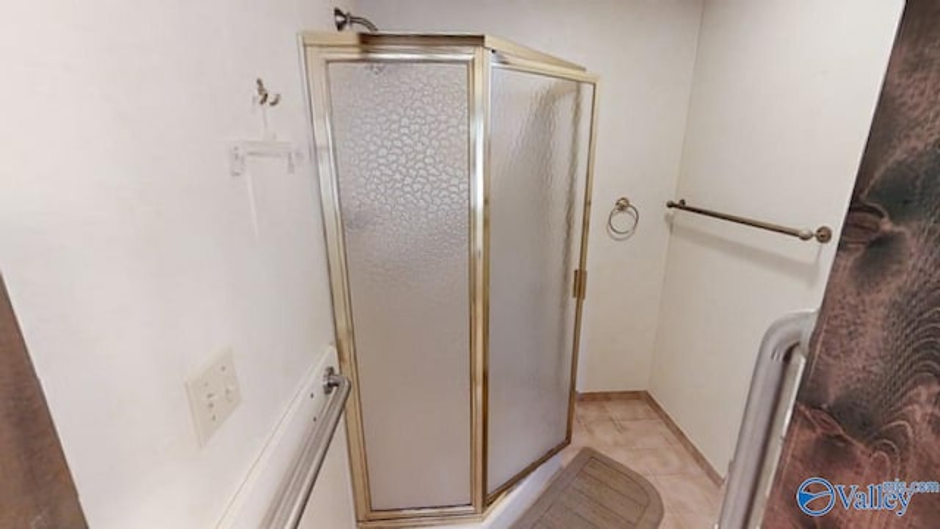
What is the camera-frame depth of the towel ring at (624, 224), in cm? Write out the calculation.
Opposite edges: (622, 196), (622, 240)
Physical size parallel to the image plane ≈ 24.2 cm
Apparent size = 240 - 196 = 44 px
Focal length ≈ 400 px
Distance from the camera = focal length · physical size / apparent size = 400 · 24.2 / 44 = 220.0 cm
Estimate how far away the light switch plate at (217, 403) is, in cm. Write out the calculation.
Opposite edges: (229, 348), (199, 445)
Physical size parallel to the image plane ≈ 16.6 cm
Apparent size = √((229 - 199)² + (445 - 348)²) = 102 px
Distance from the camera = focal length · physical size / apparent size = 400 · 16.6 / 102 = 65.1 cm
